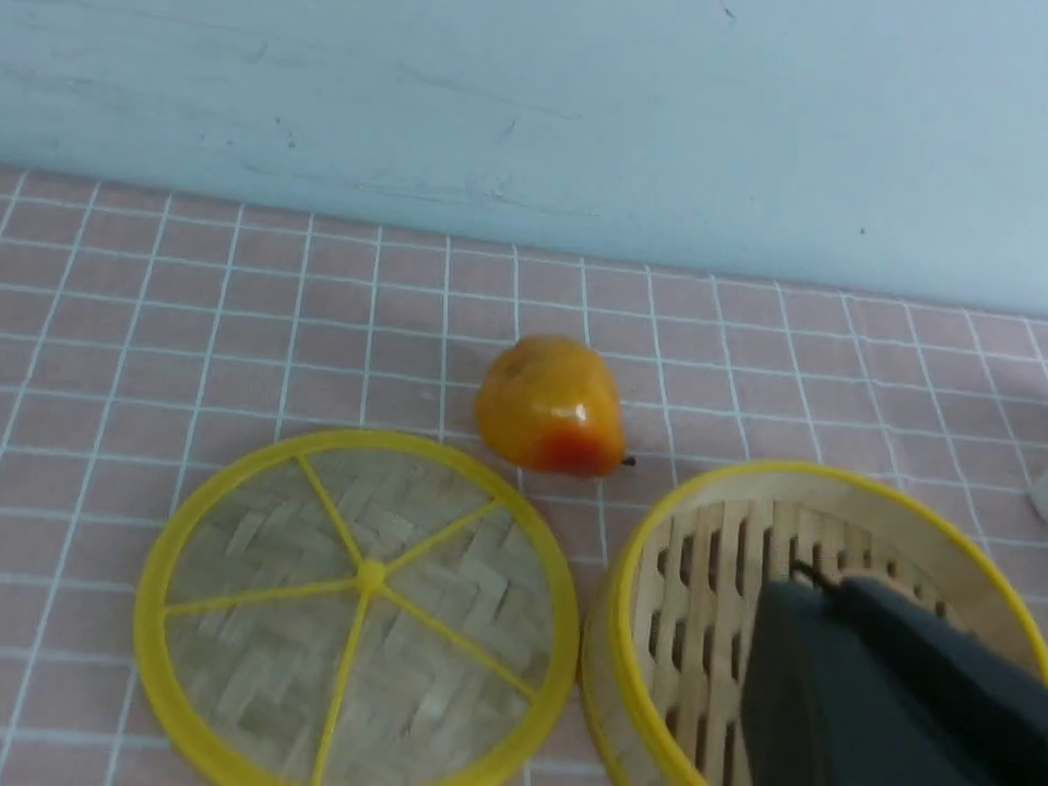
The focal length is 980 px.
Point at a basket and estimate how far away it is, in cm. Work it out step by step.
Position in the image: (356, 596)
Edges: (135, 608), (576, 608)
Span in pixels = 576 − 135 = 441 px
Actual span ≈ 21.5 cm
Depth = focal length × actual span ÷ span in pixels = 980 × 21.5 ÷ 441 = 47.8 cm
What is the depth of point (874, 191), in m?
0.654
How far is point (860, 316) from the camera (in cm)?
70.5
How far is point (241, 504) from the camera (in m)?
0.507
